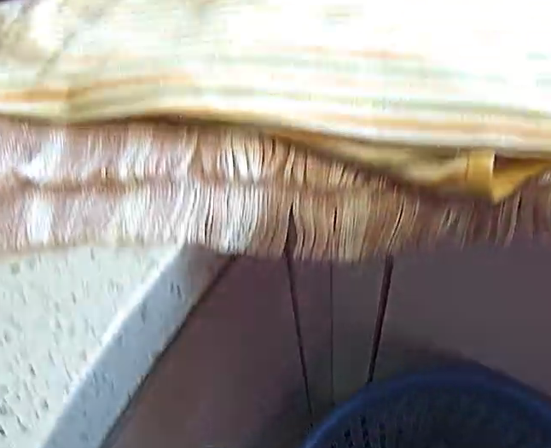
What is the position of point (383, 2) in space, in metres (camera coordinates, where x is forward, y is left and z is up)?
(0.227, -0.045, 0.105)

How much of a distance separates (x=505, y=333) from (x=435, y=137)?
0.707 ft

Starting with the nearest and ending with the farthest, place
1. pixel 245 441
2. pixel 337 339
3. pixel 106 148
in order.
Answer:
pixel 106 148 < pixel 245 441 < pixel 337 339

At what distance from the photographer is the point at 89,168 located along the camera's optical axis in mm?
187

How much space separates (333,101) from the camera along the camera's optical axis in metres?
0.19

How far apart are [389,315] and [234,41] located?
0.27 metres

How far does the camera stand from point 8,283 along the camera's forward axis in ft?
0.55

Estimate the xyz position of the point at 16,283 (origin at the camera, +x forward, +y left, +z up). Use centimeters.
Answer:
(16.7, 9.1, -1.6)

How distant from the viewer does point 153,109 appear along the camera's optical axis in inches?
7.47

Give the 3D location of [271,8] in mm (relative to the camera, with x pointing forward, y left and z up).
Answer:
(227, 5, 99)

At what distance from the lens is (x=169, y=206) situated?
0.579 feet

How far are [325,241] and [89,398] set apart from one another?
0.10 meters

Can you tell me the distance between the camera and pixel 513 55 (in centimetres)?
19.7

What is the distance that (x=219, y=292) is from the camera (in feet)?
0.82

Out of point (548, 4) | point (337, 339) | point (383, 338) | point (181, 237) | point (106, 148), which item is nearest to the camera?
point (181, 237)

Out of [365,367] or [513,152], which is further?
[365,367]

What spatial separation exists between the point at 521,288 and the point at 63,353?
0.26 meters

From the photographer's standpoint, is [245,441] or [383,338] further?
[383,338]

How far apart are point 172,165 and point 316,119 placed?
52 mm

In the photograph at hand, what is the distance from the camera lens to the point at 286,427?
0.47 metres

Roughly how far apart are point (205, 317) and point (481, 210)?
5.23 inches

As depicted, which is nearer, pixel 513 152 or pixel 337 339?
pixel 513 152

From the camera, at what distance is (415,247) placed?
0.655ft
